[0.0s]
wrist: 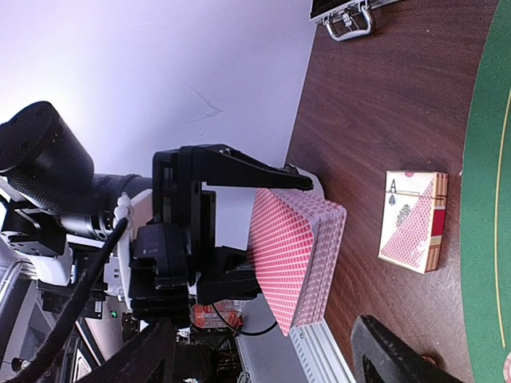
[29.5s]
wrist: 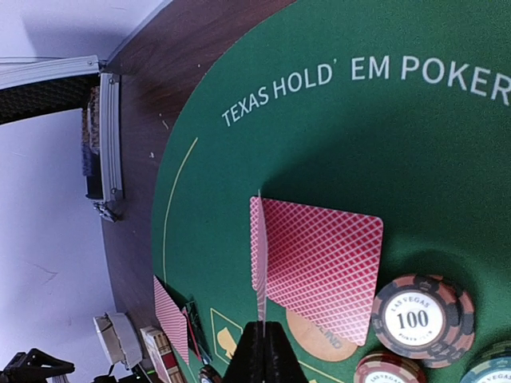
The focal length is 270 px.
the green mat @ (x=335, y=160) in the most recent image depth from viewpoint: 123 mm.
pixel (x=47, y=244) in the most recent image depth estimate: 518 mm.
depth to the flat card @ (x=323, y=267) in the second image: 128 mm.
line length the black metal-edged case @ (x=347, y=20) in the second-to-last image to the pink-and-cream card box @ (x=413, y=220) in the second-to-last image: 280 mm.
